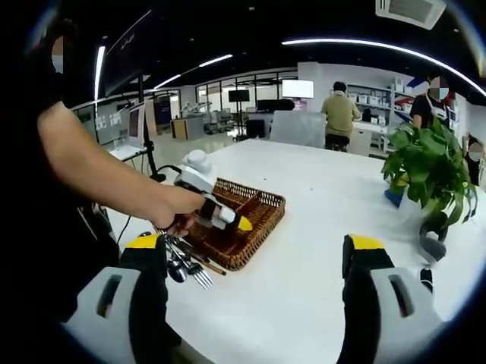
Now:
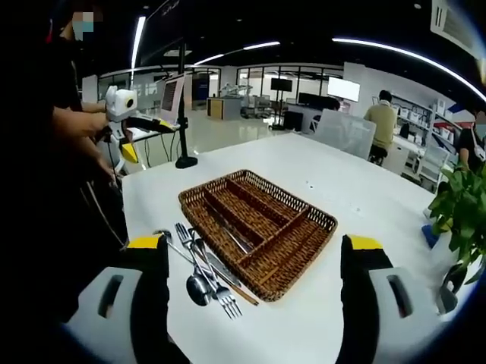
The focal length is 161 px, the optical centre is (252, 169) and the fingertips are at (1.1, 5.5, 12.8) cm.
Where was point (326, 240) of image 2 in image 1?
[274, 213]
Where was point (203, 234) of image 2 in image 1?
[176, 228]
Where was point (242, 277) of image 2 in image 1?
[210, 254]
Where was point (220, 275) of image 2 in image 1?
[192, 255]
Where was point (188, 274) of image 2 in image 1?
[167, 260]
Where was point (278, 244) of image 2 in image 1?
[236, 225]
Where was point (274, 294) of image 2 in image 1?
[238, 264]
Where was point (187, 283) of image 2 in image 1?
[168, 267]
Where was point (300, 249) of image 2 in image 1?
[256, 226]
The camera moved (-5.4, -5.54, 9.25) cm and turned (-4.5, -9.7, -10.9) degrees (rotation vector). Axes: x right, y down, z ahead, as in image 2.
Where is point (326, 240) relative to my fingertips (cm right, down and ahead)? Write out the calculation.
In image 1: (274, 213)
Lens distortion: too large to triangulate
Estimated depth ≈ 29.1 cm
Right of the camera ≈ 15.7 cm
Down from the camera ≈ 15.1 cm
Offset = (right, down, depth) - fingertips = (15.7, 15.1, 29.1) - (1.1, 5.5, 12.8) = (14.6, 9.6, 16.3) cm
Between the fingers? no
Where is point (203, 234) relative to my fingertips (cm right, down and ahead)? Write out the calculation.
In image 1: (176, 228)
Lens distortion: large, but it mostly cancels out here
Corrected for the turn = (176, 228) rotated by (4.5, 9.7, 10.9) degrees = (201, 199)
Parallax in y = 199 - 234 = -35 px
Pixels from centre = 199 - 169 = 30 px
Depth = (focal length · move down - pixels from centre · move ahead) / parallax = (161 · (-5.54) - 30 · 9.25) / (-35) = (-891.94 - 277.5) / (-35) = -1169.44 / (-35) = 33.4 cm
Right of the camera ≈ -11.0 cm
Down from the camera ≈ 15.0 cm
Offset = (right, down, depth) - fingertips = (-11.0, 15.0, 33.4) - (1.1, 5.5, 12.8) = (-12.1, 9.5, 20.6) cm
Between the fingers? no
